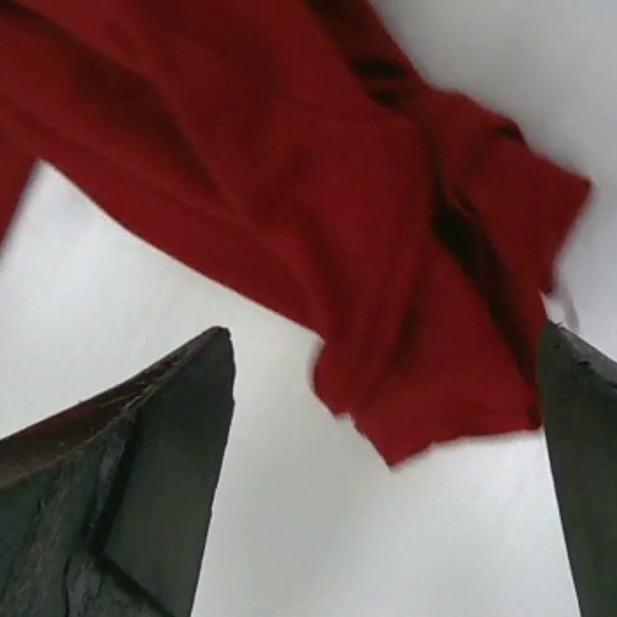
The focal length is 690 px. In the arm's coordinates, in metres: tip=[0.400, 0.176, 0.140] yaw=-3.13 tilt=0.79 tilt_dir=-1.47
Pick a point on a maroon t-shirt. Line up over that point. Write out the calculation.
Maroon t-shirt: at (195, 121)
Going straight down, the gripper lands at: (414, 286)
Gap right in the picture ≈ -0.068 m
Gap up in the picture ≈ 0.055 m
Picture right, in the arm's axes = (cos(yaw), sin(yaw)) = (cos(-3.13), sin(-3.13)) = (-1.000, -0.012)
Picture up, in the arm's axes = (-sin(yaw), cos(yaw)) = (0.012, -1.000)
Move = gap right · picture right + gap up · picture up = -0.068 · (-1.000, -0.012) + 0.055 · (0.012, -1.000) = (0.069, -0.054) m
Target = tip + move = (0.400, 0.176) + (0.069, -0.054) = (0.469, 0.122) m
Distance to move = √(0.069² + (-0.054)²) = 0.088 m
Lined up before the move (within 0.02 m)? 0.088 ≥ 0.02, so no
